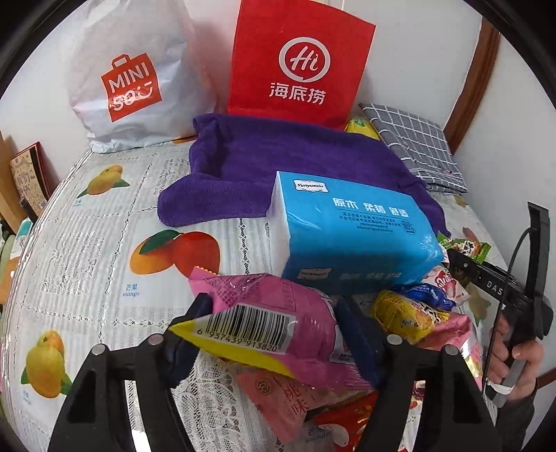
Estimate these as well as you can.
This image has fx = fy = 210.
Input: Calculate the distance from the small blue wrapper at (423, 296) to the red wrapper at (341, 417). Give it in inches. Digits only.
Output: 4.4
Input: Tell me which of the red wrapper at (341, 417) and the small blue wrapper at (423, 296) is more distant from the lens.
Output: small blue wrapper
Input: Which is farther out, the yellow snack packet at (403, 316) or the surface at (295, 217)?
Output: surface at (295, 217)
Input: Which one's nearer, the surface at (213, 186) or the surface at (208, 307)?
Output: surface at (208, 307)
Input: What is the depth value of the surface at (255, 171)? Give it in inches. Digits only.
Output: 10.3
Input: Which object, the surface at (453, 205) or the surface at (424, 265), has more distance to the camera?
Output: surface at (453, 205)
